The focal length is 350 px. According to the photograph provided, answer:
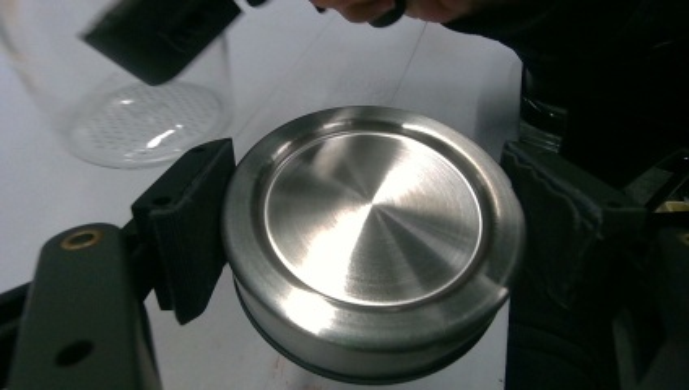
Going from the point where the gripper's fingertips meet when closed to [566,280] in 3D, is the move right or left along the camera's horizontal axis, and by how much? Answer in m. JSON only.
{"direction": "right", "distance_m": 0.043}

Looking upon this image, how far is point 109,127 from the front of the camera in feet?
0.808

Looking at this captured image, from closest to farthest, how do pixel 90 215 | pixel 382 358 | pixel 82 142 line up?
pixel 382 358, pixel 90 215, pixel 82 142

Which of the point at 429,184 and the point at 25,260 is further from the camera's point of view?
the point at 25,260

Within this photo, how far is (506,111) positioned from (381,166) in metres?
0.263

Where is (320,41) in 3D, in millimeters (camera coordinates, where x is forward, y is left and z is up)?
(341, 23, 149)

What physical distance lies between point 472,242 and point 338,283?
0.031m

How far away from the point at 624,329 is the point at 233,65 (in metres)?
0.311

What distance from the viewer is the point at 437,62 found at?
34.3cm

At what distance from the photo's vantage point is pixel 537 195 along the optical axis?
8.3 centimetres

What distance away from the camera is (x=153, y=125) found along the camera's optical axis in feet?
0.827

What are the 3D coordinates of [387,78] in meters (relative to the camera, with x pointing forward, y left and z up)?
(0.317, -0.039, 0.105)

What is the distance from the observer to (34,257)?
0.613 feet

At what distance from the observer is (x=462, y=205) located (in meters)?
0.084

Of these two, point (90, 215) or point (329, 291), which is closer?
point (329, 291)

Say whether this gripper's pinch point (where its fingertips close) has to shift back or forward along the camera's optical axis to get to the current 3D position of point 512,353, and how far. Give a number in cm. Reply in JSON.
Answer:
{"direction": "forward", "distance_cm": 7.6}

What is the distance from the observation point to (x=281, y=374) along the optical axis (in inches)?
6.57

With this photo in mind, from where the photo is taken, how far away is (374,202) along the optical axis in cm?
8.4

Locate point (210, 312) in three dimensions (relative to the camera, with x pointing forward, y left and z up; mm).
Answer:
(180, 69, -60)

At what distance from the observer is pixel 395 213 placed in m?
0.082

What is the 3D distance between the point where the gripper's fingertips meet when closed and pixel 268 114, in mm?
186

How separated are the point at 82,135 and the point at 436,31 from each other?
340 mm

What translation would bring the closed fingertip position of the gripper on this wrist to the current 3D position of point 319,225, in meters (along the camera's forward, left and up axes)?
(-0.027, 0.011, -0.011)

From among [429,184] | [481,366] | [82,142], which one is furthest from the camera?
[82,142]

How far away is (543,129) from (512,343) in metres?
0.214

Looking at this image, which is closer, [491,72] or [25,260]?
[25,260]
